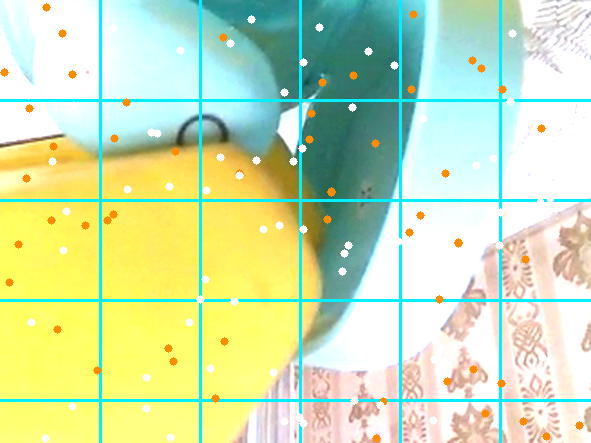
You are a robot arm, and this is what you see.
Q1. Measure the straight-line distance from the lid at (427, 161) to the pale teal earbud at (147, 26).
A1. 0.022 metres

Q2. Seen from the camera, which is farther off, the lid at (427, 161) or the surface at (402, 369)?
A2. the surface at (402, 369)

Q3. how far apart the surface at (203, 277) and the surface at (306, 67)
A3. 0.036 metres

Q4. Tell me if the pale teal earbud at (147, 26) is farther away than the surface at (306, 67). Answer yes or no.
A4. no

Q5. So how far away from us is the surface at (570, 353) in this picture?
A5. 0.615 metres

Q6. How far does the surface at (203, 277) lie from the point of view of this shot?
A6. 0.048 metres

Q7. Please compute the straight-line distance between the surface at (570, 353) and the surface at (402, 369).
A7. 0.191 metres

